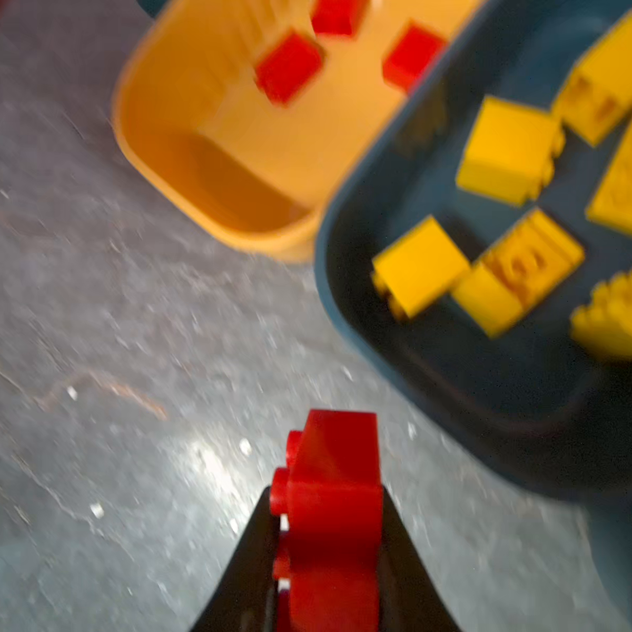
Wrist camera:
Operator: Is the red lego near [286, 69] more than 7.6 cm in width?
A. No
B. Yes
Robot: A
